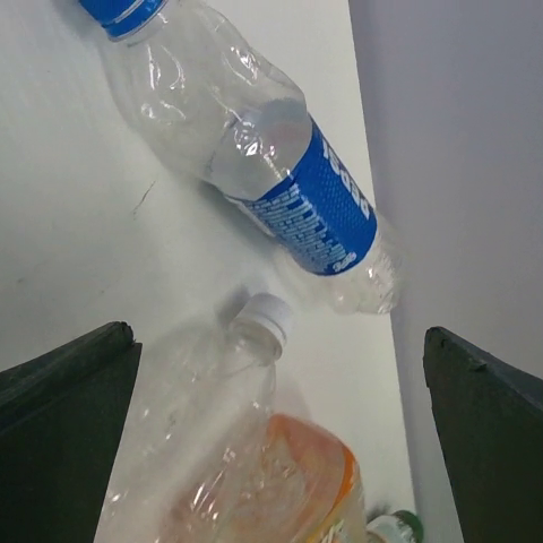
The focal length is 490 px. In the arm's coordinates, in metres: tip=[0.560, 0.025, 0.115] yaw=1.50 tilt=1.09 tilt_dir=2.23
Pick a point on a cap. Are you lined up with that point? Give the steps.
Cap: pixel (267, 311)
Where the gripper would land if lowered straight down: (93, 283)
Gap right in the image ≈ 0.082 m
Gap up in the image ≈ -0.028 m
Image right, in the arm's axes = (cos(yaw), sin(yaw)) = (cos(1.50), sin(1.50)) = (0.071, 0.997)
Image up, in the arm's axes = (-sin(yaw), cos(yaw)) = (-0.997, 0.071)
Move = gap right × image right + gap up × image up = 0.082 × (0.071, 0.997) + (-0.028) × (-0.997, 0.071) = (0.034, 0.080) m
Goal = tip + move = (0.560, 0.025) + (0.034, 0.080) = (0.594, 0.105) m
Length of the move = √(0.034² + 0.080²) = 0.087 m
Lined up (within 0.02 m)? 0.087 ≥ 0.02, so no
